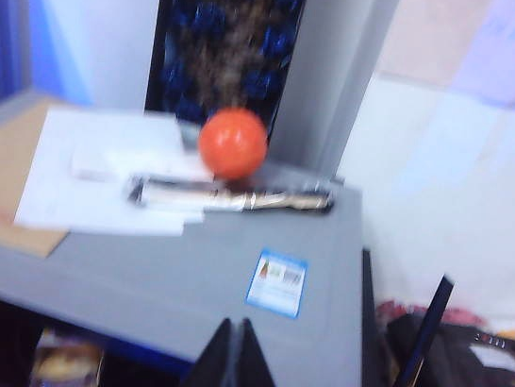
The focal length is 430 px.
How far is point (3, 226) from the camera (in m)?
0.352
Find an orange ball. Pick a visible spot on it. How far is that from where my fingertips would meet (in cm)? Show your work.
Where the fingertips would meet: pixel (236, 326), depth ≈ 9.6 cm
Orange ball: pixel (231, 142), depth ≈ 44.9 cm
Ahead = object depth - fingertip depth = 44.9 - 9.6 = 35.3 cm
Right of the fingertips ≈ -3.8 cm
Down from the fingertips ≈ -5.5 cm
Straight-line distance = √(ahead² + right² + down²) = √(35.3² + (-3.8)² + (-5.5)²) = 35.9 cm
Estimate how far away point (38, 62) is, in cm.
84.7
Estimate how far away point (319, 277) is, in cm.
39.3
